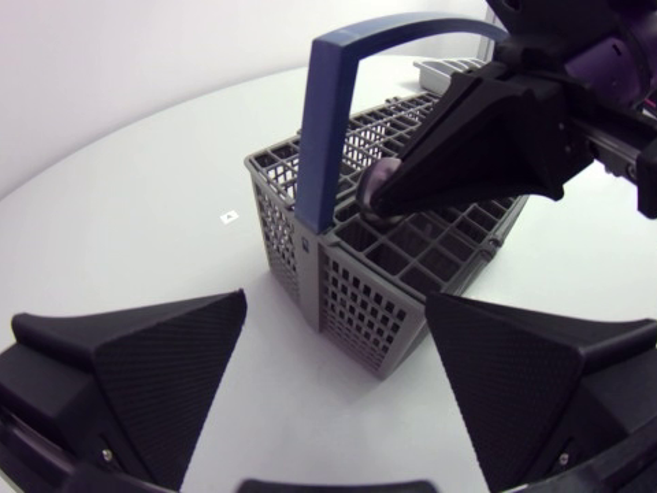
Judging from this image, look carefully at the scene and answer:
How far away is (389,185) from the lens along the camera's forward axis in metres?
0.130

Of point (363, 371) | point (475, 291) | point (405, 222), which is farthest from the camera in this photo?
point (475, 291)

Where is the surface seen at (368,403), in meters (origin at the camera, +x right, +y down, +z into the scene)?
(0.029, 0.116, 0.206)

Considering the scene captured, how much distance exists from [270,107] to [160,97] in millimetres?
240

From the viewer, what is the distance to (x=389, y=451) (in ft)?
0.597

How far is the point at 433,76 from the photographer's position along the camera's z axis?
0.553m

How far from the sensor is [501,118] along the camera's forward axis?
97 millimetres

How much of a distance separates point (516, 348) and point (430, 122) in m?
0.112

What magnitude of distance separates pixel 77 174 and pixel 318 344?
46.8 cm

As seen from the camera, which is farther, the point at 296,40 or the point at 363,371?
the point at 296,40

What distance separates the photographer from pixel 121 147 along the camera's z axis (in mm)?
423

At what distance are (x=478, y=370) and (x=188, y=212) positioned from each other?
1.089 feet

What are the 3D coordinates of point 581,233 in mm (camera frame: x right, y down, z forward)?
(348, -10, 325)

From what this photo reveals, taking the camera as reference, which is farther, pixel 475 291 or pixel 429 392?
pixel 475 291

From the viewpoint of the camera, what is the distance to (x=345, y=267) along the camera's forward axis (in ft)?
0.489

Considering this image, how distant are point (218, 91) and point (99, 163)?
29.3 centimetres

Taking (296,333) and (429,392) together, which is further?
(296,333)

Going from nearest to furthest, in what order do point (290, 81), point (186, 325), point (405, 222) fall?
point (186, 325)
point (405, 222)
point (290, 81)

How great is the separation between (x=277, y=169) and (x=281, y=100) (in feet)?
1.330

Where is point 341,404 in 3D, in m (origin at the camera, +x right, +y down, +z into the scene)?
(0.009, 0.116, 0.206)

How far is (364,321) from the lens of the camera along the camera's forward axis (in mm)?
175

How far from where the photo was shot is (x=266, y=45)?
579 millimetres

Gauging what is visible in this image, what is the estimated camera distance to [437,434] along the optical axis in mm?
188
